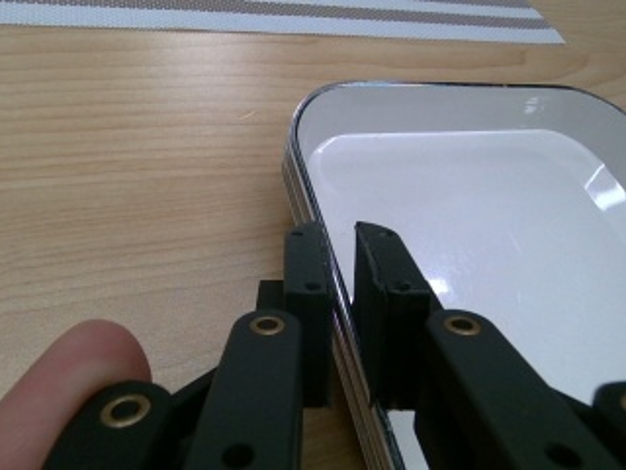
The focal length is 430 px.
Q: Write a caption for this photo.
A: A gripper reaches over the edge of a white tray on a wood-look table.
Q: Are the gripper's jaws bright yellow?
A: No, they're black.
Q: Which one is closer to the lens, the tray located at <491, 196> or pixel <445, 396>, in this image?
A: pixel <445, 396>
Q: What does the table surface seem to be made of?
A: It seems to be made of wood or a wood-look laminate.
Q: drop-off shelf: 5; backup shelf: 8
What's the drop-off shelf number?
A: The drop-off shelf is number 5.
